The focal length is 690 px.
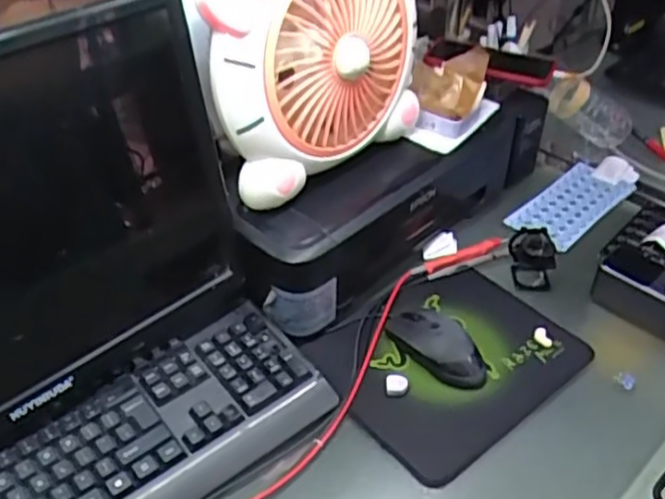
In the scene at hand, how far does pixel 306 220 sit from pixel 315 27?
188mm

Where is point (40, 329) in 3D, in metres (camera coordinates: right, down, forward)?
(-0.557, 0.152, 1.311)

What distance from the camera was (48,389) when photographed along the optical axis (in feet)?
1.899

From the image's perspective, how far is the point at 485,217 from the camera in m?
0.925

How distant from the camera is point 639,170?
1001 millimetres

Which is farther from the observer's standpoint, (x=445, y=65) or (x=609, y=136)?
(x=609, y=136)

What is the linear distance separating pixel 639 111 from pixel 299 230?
2.196 feet

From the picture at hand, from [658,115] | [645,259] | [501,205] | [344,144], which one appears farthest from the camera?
[658,115]

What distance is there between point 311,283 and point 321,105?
175 mm

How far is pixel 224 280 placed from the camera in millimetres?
678

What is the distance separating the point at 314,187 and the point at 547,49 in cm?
77.2

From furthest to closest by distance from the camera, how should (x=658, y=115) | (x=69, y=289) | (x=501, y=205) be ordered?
(x=69, y=289) → (x=658, y=115) → (x=501, y=205)

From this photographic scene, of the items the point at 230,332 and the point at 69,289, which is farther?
the point at 69,289

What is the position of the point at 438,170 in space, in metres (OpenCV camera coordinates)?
(0.120, -0.090, 0.781)

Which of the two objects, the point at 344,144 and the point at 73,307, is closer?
the point at 344,144

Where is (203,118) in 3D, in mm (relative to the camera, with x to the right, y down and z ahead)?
(-113, -114, 601)

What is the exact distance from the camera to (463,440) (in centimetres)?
63.8

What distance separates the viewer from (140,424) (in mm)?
606

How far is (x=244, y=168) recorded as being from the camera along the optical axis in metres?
0.657

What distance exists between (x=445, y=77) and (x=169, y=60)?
1.299ft

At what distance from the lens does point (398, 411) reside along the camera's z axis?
0.660 metres

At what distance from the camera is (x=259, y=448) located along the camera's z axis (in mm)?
613

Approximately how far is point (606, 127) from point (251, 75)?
65.8 cm
